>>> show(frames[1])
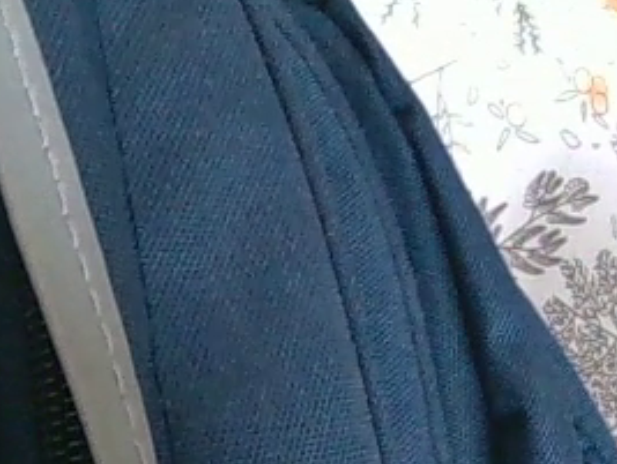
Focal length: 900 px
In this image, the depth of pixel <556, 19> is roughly 29.6 cm.
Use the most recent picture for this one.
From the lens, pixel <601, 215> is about 28.9 cm away.
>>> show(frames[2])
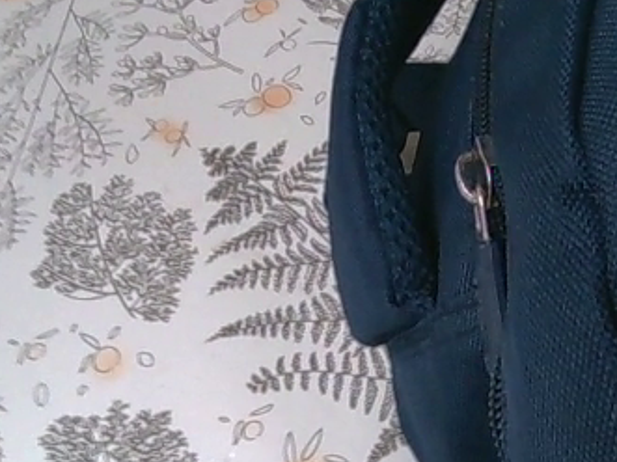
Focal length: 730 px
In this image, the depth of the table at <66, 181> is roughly 29.3 cm.
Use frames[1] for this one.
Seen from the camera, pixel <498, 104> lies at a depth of 27.3 cm.
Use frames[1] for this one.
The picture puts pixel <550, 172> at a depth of 28.0 cm.
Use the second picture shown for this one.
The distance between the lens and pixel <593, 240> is 8.9 cm.
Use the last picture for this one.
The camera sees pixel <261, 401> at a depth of 22.3 cm.
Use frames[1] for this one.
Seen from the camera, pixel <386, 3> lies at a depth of 25.6 cm.
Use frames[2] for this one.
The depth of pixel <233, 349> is 23.6 cm.
